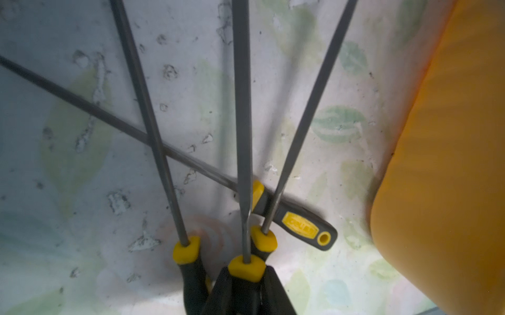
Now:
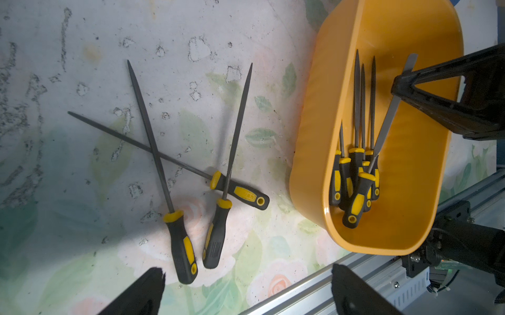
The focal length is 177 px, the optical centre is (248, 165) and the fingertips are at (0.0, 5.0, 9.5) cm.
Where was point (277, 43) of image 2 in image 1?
out of view
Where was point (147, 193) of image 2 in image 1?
[138, 207]
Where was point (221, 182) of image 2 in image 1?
[263, 202]
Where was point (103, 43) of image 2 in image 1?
out of view
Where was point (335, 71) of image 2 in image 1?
out of view
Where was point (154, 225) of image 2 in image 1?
[150, 255]
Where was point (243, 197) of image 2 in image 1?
[297, 231]
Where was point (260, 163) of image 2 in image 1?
[328, 170]
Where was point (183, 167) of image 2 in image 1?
[198, 171]
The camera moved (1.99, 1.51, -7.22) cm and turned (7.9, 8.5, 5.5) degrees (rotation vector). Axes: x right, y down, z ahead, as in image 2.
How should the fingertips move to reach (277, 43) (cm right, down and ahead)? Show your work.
Same point in image 1: out of view, so can't triangulate
Depth ≈ 18.0 cm
Right of the camera ≈ 3.1 cm
Down from the camera ≈ -11.6 cm
From the fingertips = (right, down, depth) − fingertips = (3.1, -11.6, 18.0) − (0.0, 5.0, 9.5) = (3.1, -16.6, 8.5) cm
Between the fingers? no
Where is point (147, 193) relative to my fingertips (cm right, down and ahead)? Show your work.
Same point in image 1: (138, 207)
Lens distortion: small
With the camera's turn undone = (138, 207) rotated by (-7.9, -8.5, -5.5) degrees = (97, 254)
Parallax in y = 254 − 193 = 61 px
Pixels from centre = 254 − 165 = 89 px
Depth = (focal length × move down − pixels from centre × move ahead) / parallax = (177 × 1.51 − 89 × (-7.22)) / 61 = (267.27 − (-642.58)) / 61 = 909.85 / 61 = 14.9 cm
Right of the camera ≈ -8.5 cm
Down from the camera ≈ 2.2 cm
From the fingertips = (right, down, depth) − fingertips = (-8.5, 2.2, 14.9) − (0.0, 5.0, 9.5) = (-8.5, -2.8, 5.4) cm
Between the fingers? no
